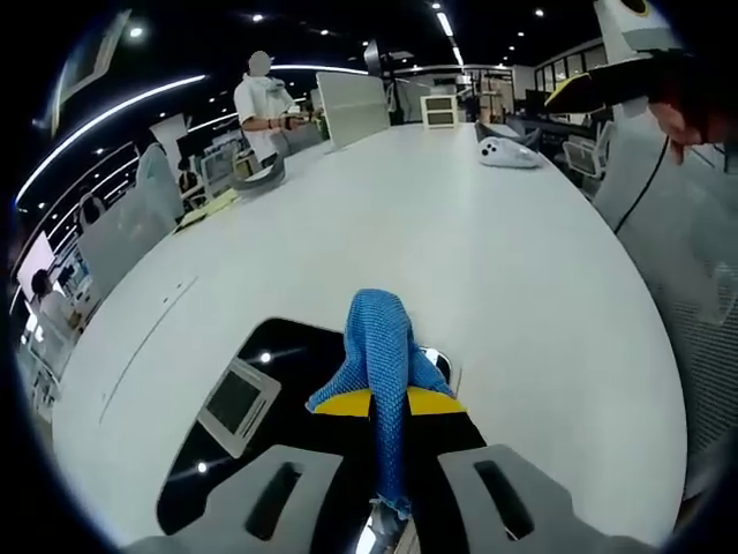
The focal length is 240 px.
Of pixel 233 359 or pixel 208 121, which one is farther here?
pixel 208 121

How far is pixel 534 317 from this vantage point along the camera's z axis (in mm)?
153

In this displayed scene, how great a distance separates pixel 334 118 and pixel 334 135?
3.26 inches

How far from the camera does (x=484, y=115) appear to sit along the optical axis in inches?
178.08

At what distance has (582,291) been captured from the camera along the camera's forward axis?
0.159 meters

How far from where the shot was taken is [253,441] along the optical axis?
0.365 ft

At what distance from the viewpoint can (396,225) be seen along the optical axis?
28.6cm

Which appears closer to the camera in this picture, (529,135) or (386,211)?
(386,211)

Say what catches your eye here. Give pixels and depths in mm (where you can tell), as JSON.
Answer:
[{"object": "white game controller", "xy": [507, 150], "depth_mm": 404}, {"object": "flat dark mirror", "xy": [248, 398]}, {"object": "white table", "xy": [461, 231], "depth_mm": 254}, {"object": "blue cleaning cloth", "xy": [381, 358], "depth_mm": 113}]

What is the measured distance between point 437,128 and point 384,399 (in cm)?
129.4

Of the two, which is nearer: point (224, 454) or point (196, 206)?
point (224, 454)

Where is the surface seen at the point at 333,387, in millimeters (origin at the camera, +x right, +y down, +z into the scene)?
(-25, 53, 114)

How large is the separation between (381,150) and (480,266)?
64.8 cm

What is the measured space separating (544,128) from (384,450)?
2825 mm

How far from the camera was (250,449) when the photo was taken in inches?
4.20

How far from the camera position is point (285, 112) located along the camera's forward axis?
1160 millimetres

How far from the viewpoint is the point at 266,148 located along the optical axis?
1171 mm

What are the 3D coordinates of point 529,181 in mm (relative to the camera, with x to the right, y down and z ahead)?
(263, -180, 353)
